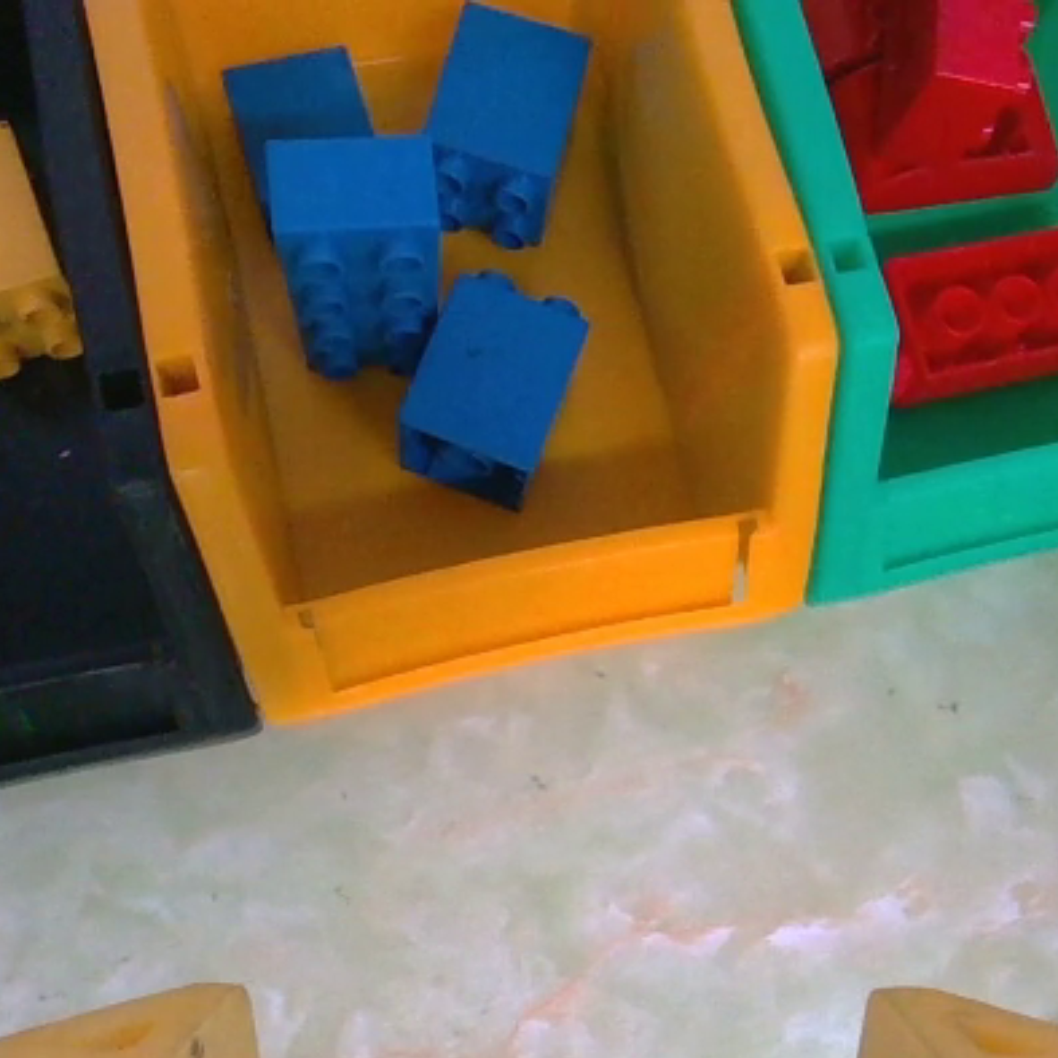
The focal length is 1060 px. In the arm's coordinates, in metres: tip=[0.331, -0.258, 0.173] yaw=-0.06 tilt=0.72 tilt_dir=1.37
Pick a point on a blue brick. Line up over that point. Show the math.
Blue brick: pixel (511, 79)
Spot straight below the gripper: (477, 902)
Gap right in the image ≈ 0.001 m
Gap up in the image ≈ 0.187 m
Image right, in the arm's axes = (cos(yaw), sin(yaw)) = (cos(-0.06), sin(-0.06)) = (0.998, -0.060)
Image up, in the arm's axes = (-sin(yaw), cos(yaw)) = (0.060, 0.998)
Move = gap right × image right + gap up × image up = 0.001 × (0.998, -0.060) + 0.187 × (0.060, 0.998) = (0.012, 0.187) m
Target = tip + move = (0.331, -0.258) + (0.012, 0.187) = (0.343, -0.071) m
Distance to move = √(0.012² + 0.187²) = 0.187 m
Lined up already (within 0.02 m)? 0.187 ≥ 0.02, so no
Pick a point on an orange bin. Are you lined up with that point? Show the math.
Orange bin: pixel (702, 549)
Spot straight below the gripper: (477, 902)
Gap right in the image ≈ 0.043 m
Gap up in the image ≈ 0.074 m
Image right, in the arm's axes = (cos(yaw), sin(yaw)) = (cos(-0.06), sin(-0.06)) = (0.998, -0.060)
Image up, in the arm's axes = (-sin(yaw), cos(yaw)) = (0.060, 0.998)
Move = gap right × image right + gap up × image up = 0.043 × (0.998, -0.060) + 0.074 × (0.060, 0.998) = (0.047, 0.071) m
Target = tip + move = (0.331, -0.258) + (0.047, 0.071) = (0.378, -0.187) m
Distance to move = √(0.047² + 0.071²) = 0.085 m
Lined up (within 0.02 m)? 0.085 ≥ 0.02, so no
